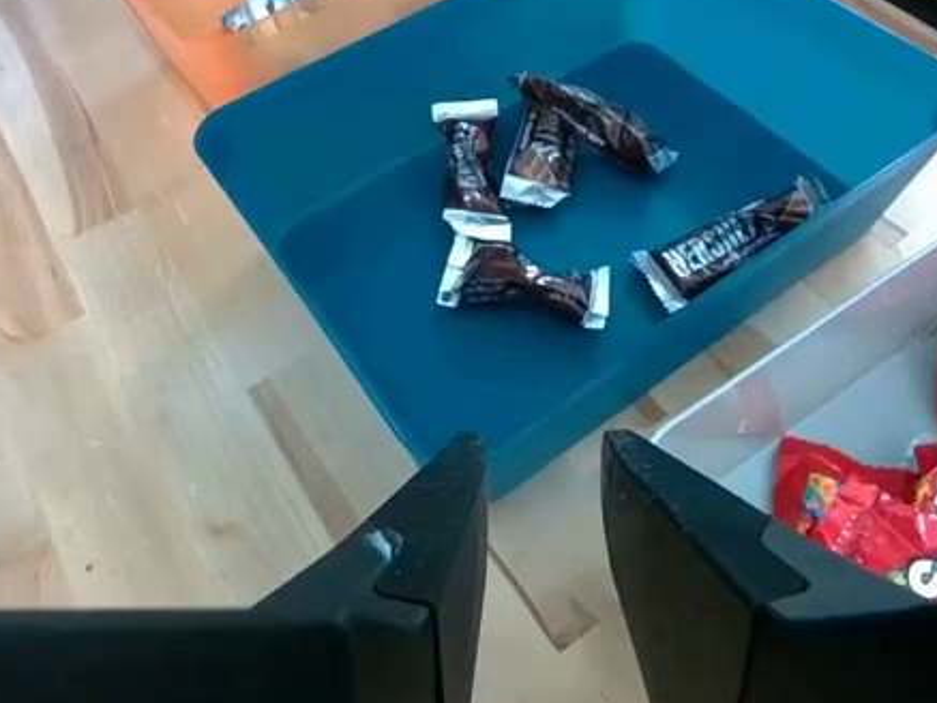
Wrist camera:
Relative to my fingers, the dark brown candy located at x=599, y=118 is on my right.
In the gripper's forward direction, the gap from the tips to the dark brown candy located at x=599, y=118 measures 240 mm.
For the arm to point straight at the dark brown candy located at x=599, y=118, its up/down shift in the gripper's own frame is 42 mm up.
